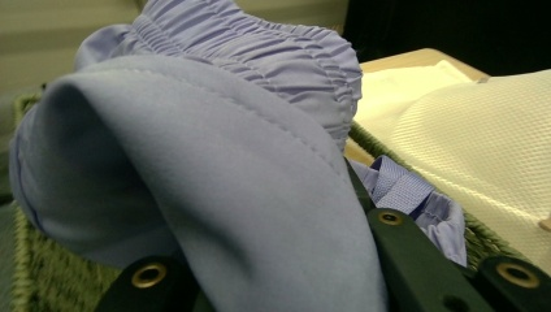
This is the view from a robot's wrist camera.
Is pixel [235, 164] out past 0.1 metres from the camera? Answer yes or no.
no
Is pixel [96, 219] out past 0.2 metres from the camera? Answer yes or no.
no
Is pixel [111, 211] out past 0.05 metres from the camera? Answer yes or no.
yes
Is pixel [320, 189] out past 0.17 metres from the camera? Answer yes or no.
no
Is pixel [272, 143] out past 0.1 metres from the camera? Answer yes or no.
no
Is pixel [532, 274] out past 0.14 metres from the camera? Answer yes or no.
no
